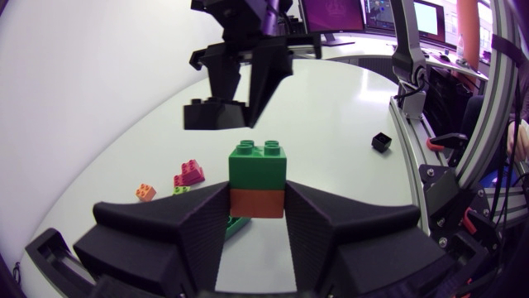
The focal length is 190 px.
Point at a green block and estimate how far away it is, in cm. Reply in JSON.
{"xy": [258, 162], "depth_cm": 10.0}
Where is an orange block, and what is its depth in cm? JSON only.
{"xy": [257, 203], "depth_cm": 10.3}
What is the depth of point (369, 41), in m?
1.304
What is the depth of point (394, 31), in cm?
115.9
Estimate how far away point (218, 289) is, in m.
0.173
